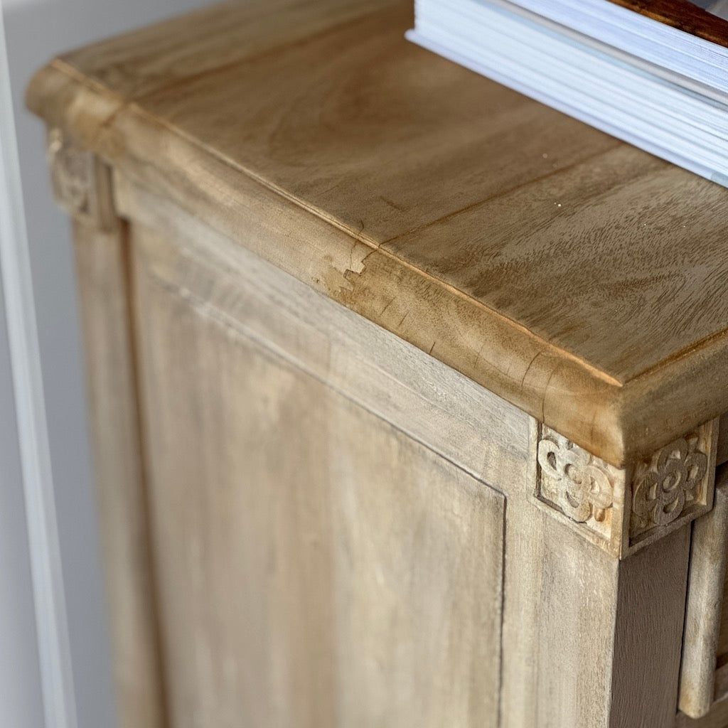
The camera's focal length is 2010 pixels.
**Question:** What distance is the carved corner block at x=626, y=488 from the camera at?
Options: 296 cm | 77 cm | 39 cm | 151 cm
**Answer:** 77 cm

